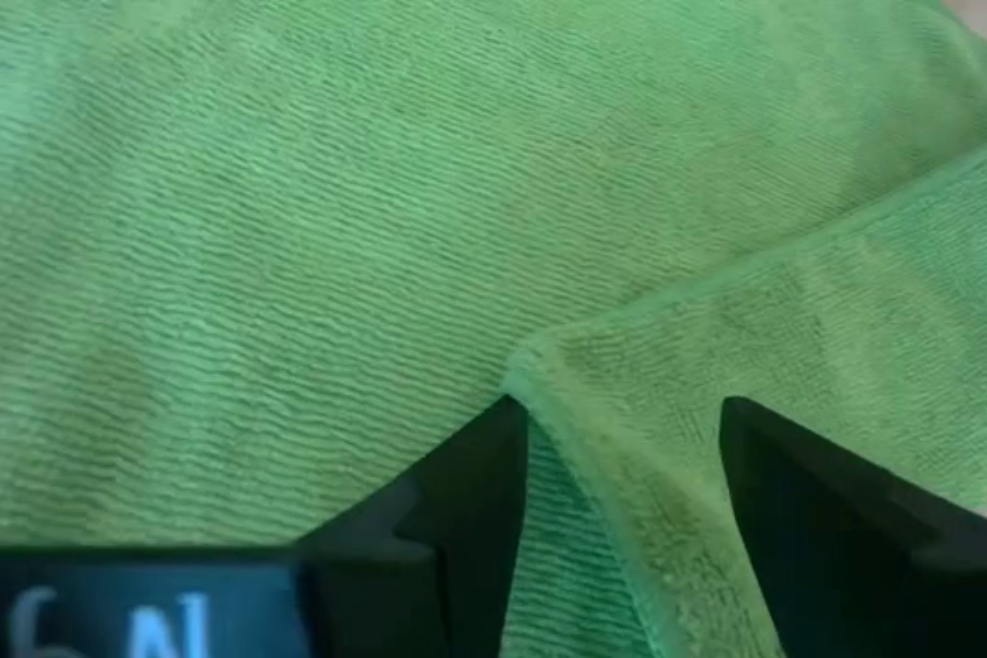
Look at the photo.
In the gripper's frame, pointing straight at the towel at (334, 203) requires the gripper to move up.
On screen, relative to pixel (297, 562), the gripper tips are higher.
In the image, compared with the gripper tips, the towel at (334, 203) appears higher.
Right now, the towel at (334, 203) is 74 millimetres from the gripper tips.
